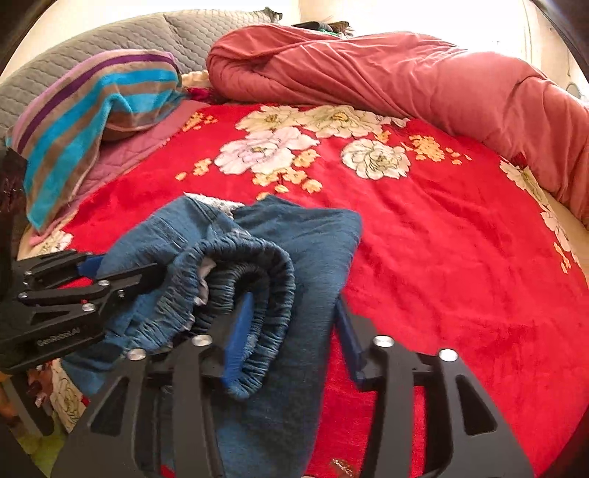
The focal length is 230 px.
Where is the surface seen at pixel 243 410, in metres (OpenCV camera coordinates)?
(-0.026, 0.091, 0.094)

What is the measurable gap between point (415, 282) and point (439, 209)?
119mm

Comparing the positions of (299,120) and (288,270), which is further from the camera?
(299,120)

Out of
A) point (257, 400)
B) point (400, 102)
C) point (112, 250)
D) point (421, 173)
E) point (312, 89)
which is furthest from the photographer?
point (312, 89)

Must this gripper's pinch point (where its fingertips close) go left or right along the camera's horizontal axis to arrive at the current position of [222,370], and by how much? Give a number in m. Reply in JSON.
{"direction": "left", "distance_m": 0.023}

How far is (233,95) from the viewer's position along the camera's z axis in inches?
22.56

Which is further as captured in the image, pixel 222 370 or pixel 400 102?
pixel 400 102

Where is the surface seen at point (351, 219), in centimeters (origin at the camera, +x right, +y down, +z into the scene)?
(4.7, -1.8, 17.7)

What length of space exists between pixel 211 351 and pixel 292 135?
363 mm

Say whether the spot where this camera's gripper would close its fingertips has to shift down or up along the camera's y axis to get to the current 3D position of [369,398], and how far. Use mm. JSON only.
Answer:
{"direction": "down", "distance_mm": 59}

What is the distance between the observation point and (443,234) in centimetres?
19.8

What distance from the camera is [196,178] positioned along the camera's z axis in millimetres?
300

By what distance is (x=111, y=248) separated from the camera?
0.444 ft

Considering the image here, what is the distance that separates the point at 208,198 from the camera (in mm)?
201

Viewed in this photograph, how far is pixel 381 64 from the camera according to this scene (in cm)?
36.4

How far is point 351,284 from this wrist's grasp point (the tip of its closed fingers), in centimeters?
6.0

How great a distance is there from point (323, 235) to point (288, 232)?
2.7 cm

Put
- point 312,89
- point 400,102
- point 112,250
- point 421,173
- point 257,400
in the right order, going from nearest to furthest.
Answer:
point 257,400, point 112,250, point 421,173, point 400,102, point 312,89

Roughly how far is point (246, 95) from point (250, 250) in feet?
2.061

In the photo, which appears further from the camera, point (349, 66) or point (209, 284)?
point (349, 66)

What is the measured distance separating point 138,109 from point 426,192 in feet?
2.083

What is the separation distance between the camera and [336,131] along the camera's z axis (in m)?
0.360

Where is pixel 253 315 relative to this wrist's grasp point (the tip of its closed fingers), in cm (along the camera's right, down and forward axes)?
(-2.2, 0.3, -1.4)

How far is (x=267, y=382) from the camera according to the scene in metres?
0.102

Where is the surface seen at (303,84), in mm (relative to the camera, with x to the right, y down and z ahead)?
(29, -402, 474)

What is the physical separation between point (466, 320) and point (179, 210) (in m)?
0.260

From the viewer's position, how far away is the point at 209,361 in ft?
0.217
